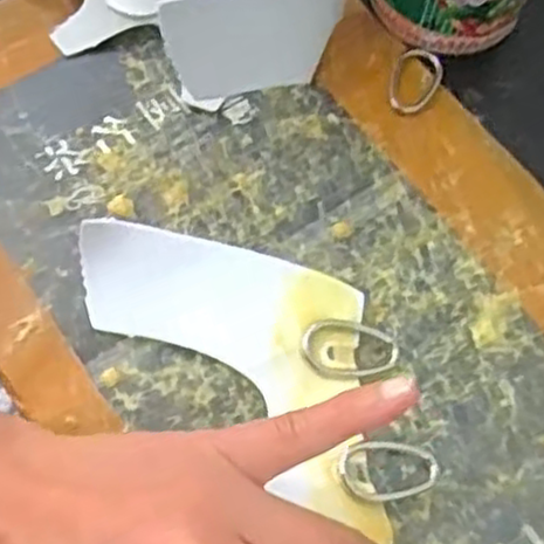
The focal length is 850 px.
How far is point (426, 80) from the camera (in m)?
0.347
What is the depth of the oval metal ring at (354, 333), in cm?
29.5
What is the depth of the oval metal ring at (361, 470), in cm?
27.9
